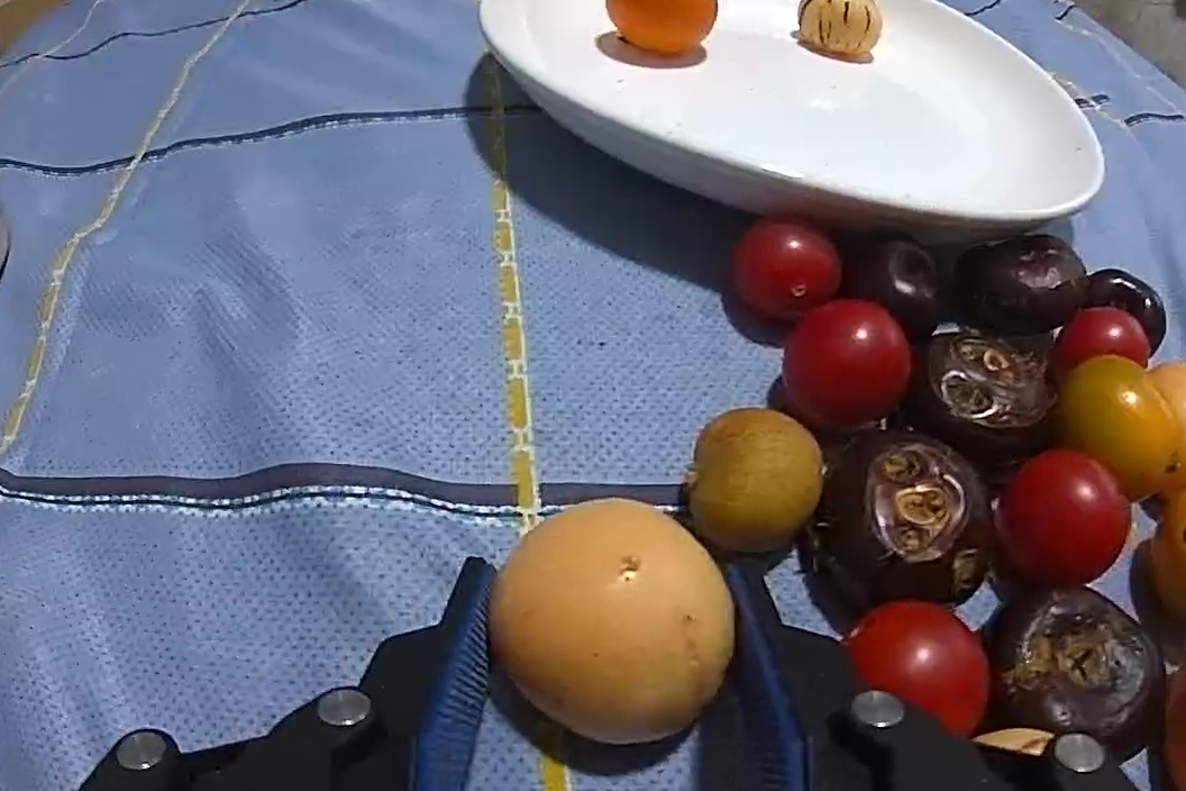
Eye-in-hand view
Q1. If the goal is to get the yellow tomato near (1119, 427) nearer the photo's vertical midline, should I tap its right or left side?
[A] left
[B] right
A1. B

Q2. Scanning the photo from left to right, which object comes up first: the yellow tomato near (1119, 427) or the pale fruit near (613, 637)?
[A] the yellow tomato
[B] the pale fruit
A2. B

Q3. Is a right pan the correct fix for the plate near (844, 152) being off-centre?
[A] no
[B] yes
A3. B

